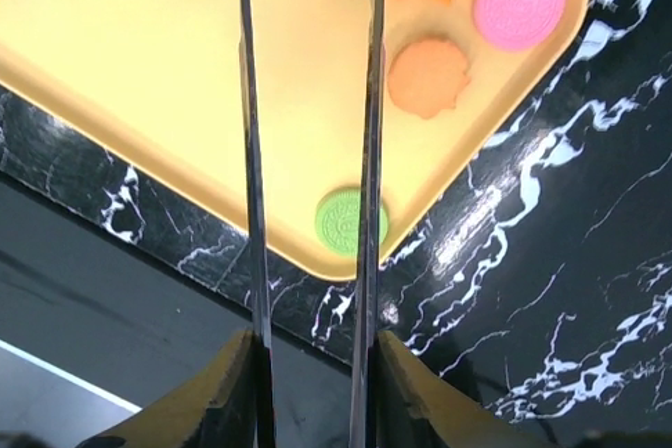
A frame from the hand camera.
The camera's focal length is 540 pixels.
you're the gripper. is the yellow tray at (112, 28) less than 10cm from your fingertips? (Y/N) N
